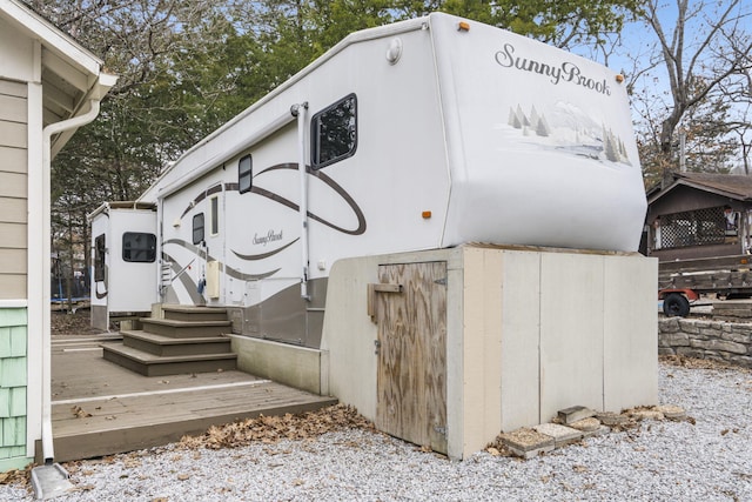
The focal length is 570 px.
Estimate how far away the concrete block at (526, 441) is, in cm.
384.0
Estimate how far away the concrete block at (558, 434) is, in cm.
403.5
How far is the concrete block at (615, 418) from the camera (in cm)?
441.2
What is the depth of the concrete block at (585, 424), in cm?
423.4
